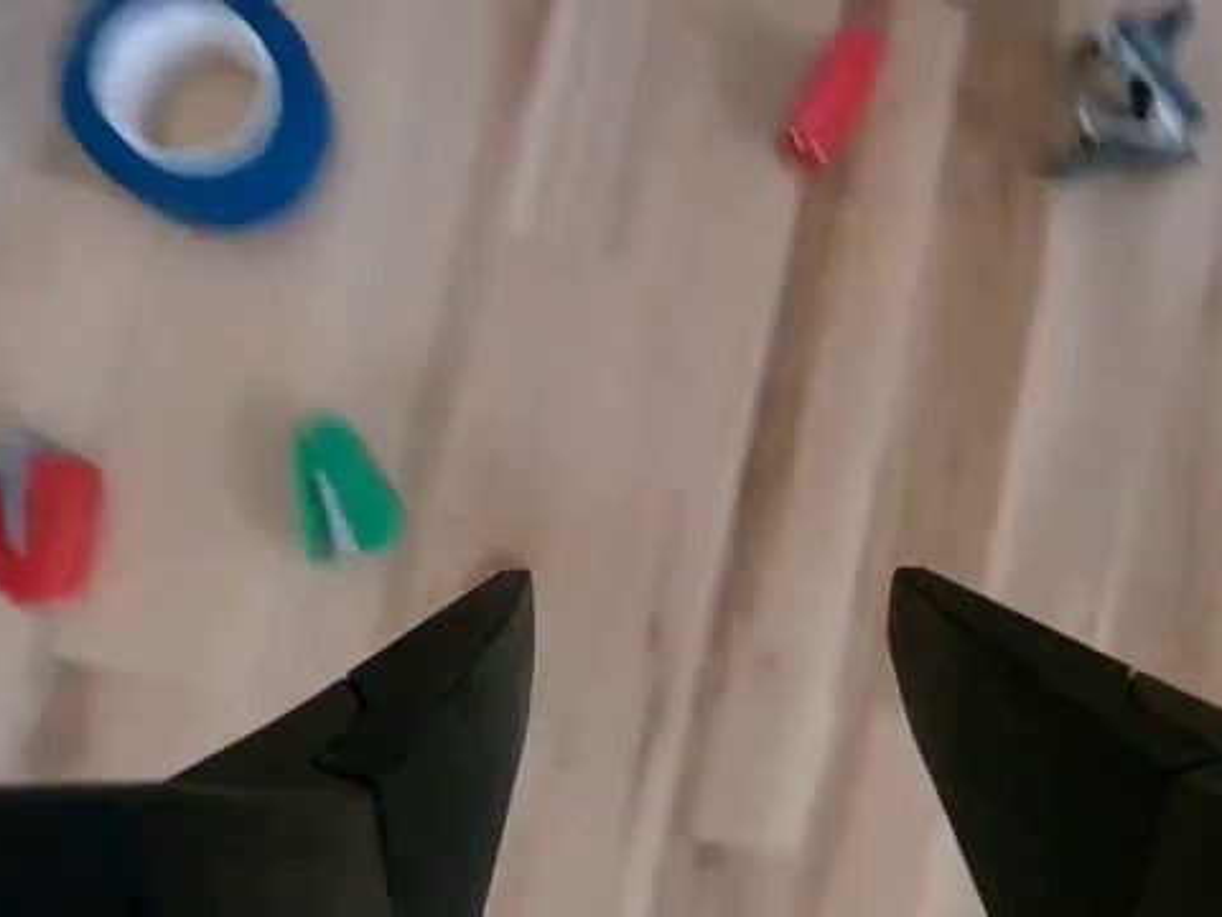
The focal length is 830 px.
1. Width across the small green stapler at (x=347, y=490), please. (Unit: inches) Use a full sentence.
The physical width of the small green stapler at (x=347, y=490) comes out to 1.0 in.
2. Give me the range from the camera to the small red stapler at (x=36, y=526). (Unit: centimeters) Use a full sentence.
Looking through the camera, the small red stapler at (x=36, y=526) is about 21.0 cm away.
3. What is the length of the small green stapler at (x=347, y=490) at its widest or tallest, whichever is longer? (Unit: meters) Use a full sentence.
A ruler laid along the small green stapler at (x=347, y=490) would read about 0.038 m.
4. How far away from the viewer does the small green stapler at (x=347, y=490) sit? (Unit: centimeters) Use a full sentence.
The small green stapler at (x=347, y=490) sits 22.1 cm from the camera.
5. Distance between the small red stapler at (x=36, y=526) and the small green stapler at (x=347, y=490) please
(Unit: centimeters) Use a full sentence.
The actual distance between the small red stapler at (x=36, y=526) and the small green stapler at (x=347, y=490) is close to 7.8 cm.
